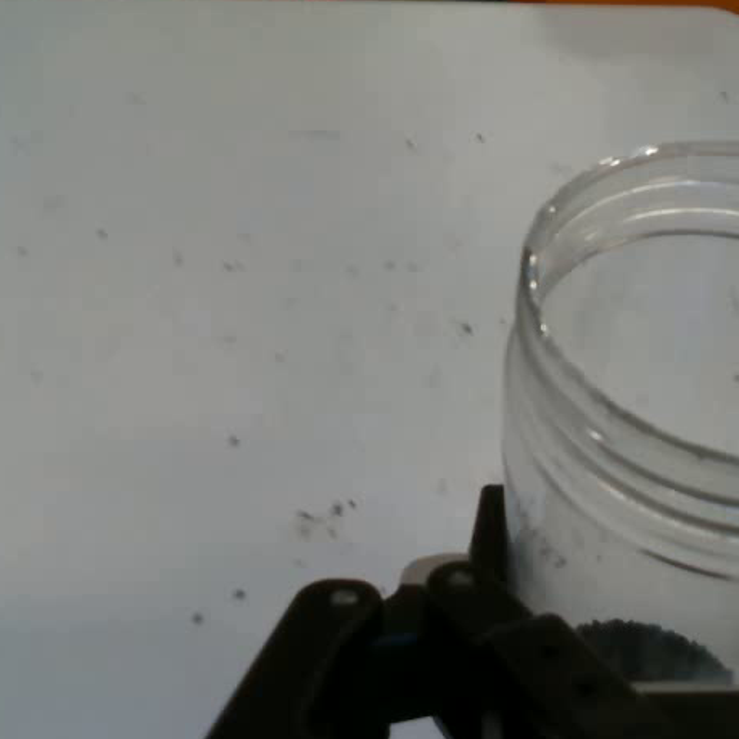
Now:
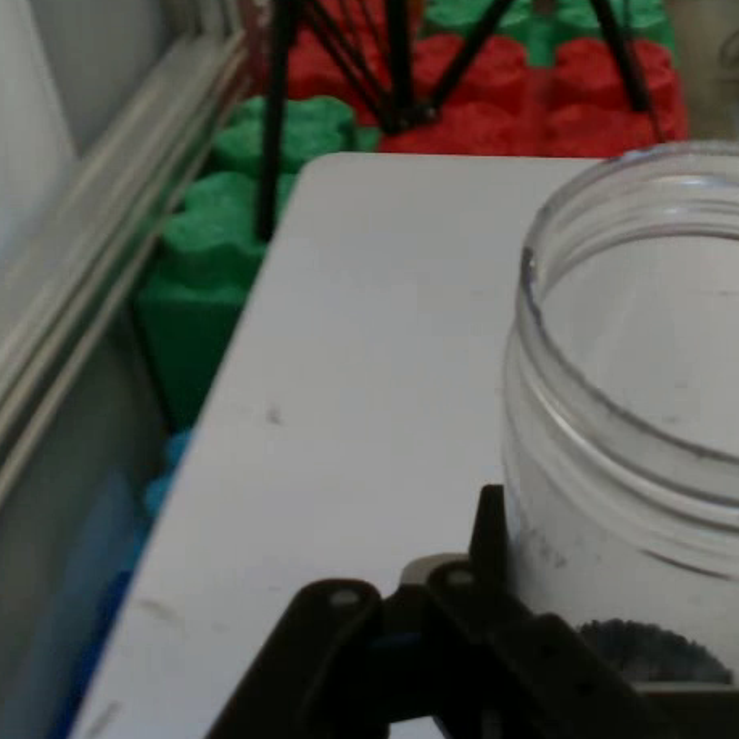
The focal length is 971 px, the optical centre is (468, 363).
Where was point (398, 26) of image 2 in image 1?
out of view
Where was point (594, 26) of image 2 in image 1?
out of view
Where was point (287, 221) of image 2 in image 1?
out of view
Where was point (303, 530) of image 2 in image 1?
out of view
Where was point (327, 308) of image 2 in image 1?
out of view
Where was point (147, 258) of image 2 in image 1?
out of view
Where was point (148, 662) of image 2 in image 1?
out of view
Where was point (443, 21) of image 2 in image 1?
out of view
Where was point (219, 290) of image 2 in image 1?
out of view
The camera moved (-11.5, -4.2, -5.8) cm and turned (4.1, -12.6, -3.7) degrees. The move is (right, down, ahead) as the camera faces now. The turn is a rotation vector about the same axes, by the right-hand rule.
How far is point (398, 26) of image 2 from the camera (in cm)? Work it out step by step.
In image 1: out of view, so can't triangulate
Depth by eye: about 83.3 cm
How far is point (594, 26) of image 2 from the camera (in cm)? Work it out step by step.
In image 1: out of view, so can't triangulate
Depth by eye: about 107.7 cm
